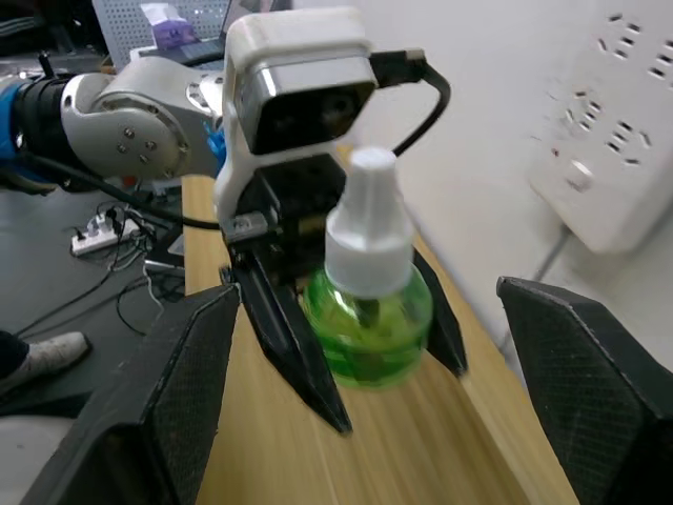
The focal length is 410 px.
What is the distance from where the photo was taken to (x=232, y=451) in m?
0.31

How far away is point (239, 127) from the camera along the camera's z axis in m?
0.16

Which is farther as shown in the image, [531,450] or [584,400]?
[531,450]

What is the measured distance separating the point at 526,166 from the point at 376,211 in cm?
27.6

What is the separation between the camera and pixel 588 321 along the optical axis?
0.242ft

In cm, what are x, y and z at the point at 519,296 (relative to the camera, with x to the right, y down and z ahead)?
(4.2, 1.0, 9.6)

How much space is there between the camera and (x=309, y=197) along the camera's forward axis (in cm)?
16.9

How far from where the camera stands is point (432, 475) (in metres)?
0.31

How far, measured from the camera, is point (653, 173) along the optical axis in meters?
0.21

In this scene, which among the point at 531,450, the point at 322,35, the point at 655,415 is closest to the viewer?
the point at 655,415

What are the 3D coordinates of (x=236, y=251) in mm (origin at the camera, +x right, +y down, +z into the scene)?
(-43, -1, 170)

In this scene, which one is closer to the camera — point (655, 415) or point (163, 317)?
point (655, 415)

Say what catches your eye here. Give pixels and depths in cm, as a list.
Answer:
- white cap [367,294]: 12.3 cm

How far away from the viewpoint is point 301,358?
0.14 meters

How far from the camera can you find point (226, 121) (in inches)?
6.35

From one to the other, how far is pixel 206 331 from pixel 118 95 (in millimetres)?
195

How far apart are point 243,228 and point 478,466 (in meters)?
0.27

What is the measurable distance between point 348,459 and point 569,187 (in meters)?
0.25
